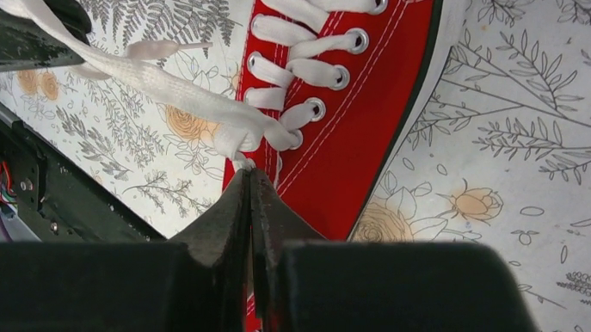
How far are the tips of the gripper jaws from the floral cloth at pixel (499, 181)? 11.5 cm
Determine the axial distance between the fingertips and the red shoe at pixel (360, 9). 4.3 cm
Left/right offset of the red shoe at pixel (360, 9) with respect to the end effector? right by 4.1 cm
